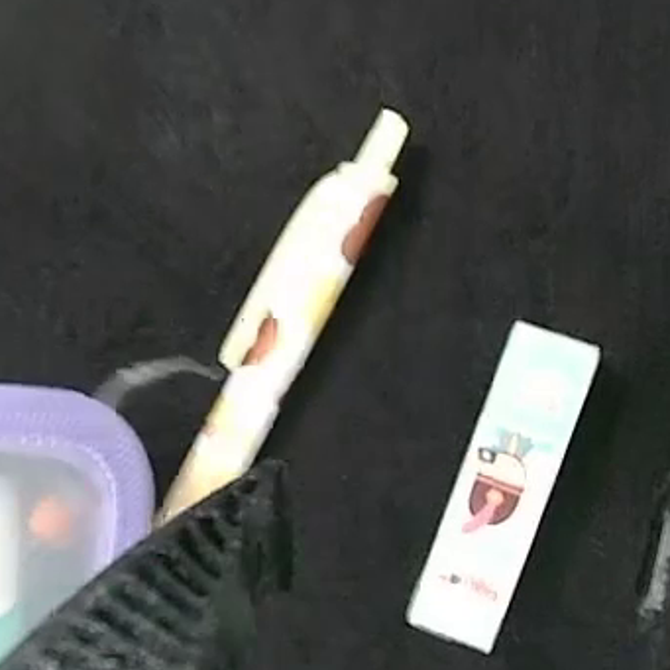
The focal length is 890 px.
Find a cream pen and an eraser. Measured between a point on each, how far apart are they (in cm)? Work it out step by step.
Cream pen: pixel (299, 283), depth ~ 19.1 cm
Eraser: pixel (545, 376), depth ~ 18.1 cm
Offset in the image plane ~ 5.4 cm
Depth offset = 19.1 - 18.1 = 1.0 cm
Straight-line distance = sqrt(offset in the image plane**2 + depth offset**2) = sqrt(5.4**2 + 1.0**2) = 5.5 cm
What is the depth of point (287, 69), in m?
0.199
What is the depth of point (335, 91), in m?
0.197
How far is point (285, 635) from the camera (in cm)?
20.1
